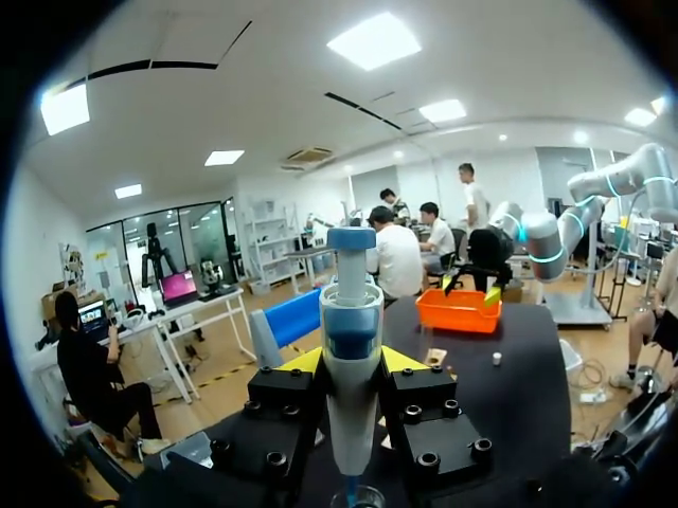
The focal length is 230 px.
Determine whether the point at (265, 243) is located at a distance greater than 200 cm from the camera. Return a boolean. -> true
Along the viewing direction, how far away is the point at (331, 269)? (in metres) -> Estimated at 5.679 m.
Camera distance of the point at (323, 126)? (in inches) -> The point at (323, 126) sits about 113.1 in away.
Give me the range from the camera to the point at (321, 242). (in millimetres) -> 4228 mm, roughly.
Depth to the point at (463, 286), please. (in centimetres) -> Approximately 306.4 cm.
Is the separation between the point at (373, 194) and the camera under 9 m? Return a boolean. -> true
